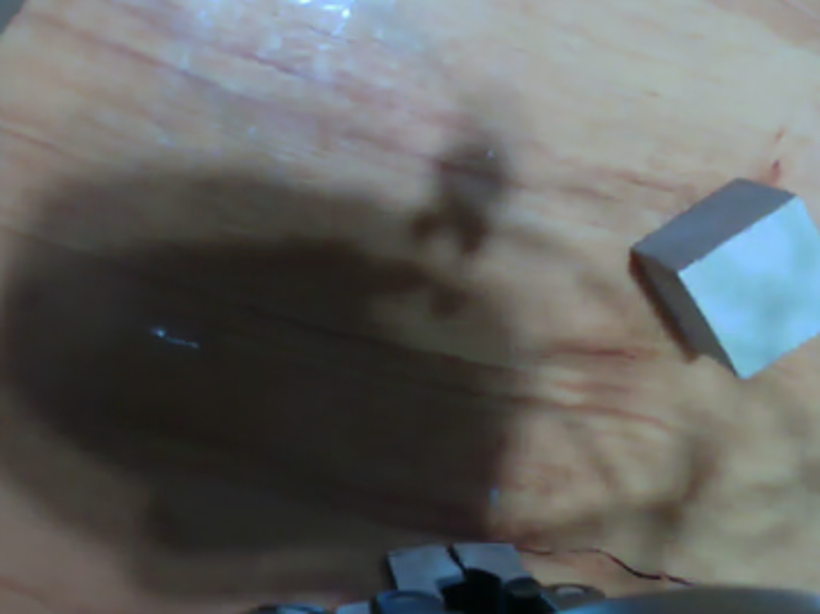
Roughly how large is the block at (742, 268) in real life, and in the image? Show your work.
Real span ≈ 6.4 cm
Opposite edges: (702, 203), (792, 349)
Span in pixels = √((792 − 702)² + (349 − 203)²) = 172 px
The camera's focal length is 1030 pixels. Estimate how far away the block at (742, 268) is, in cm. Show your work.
Distance from the camera = focal length × real span / span in pixels = 1030 × 6.4 / 172 = 38.3 cm
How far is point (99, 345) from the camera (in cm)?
41.9
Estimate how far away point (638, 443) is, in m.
0.439
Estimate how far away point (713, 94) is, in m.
0.398
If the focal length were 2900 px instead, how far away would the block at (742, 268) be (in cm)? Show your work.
Distance from the camera = focal length × real span / span in pixels = 2900 × 6.4 / 172 = 107.9 cm
